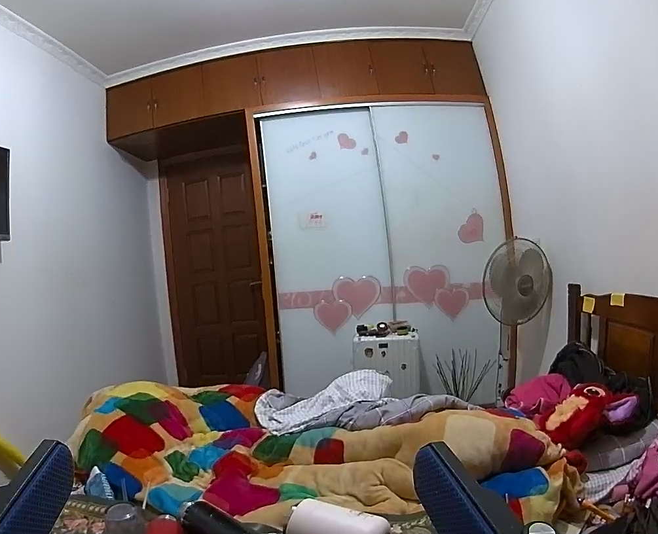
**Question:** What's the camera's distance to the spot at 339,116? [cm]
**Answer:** Roughly 241.2 cm from the viewpoint.

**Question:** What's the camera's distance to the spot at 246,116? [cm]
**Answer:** Roughly 239.5 cm from the viewpoint.

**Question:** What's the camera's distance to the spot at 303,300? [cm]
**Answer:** Roughly 240.6 cm from the viewpoint.

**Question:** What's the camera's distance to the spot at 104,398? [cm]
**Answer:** Roughly 109.3 cm from the viewpoint.

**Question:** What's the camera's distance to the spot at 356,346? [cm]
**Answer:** Roughly 209.0 cm from the viewpoint.

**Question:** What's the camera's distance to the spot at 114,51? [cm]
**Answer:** Roughly 207.3 cm from the viewpoint.

